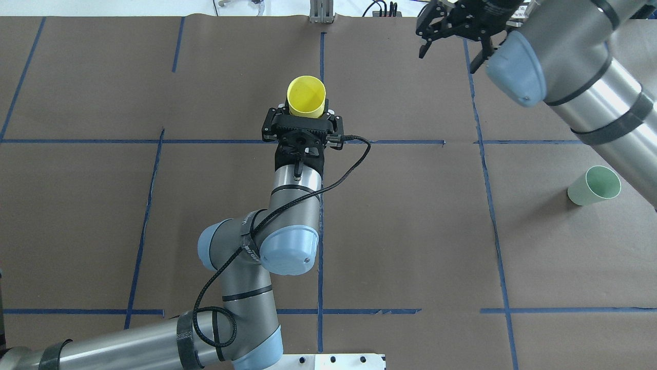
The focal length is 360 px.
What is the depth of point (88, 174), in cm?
85.9
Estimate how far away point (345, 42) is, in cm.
100.9
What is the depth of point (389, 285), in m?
0.777
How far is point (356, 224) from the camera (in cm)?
82.4
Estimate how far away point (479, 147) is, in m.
0.897
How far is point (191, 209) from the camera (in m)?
0.830
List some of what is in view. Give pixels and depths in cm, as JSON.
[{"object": "green plastic cup", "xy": [599, 183], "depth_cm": 82.1}, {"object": "aluminium frame post", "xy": [321, 11], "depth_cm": 99.0}]
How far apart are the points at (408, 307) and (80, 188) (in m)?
0.799
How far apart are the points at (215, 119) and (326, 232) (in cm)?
41.0
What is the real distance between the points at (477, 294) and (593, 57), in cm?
54.9
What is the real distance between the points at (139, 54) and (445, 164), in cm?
87.1
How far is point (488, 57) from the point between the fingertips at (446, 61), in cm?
6.6
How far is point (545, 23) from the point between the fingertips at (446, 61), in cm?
24.6
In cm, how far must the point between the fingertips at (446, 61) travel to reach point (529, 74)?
24.9
